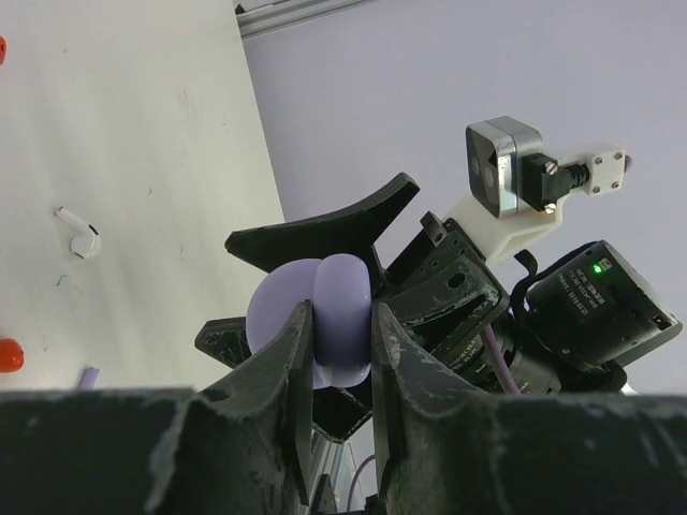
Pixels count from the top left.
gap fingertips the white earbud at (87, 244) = 18.1 centimetres
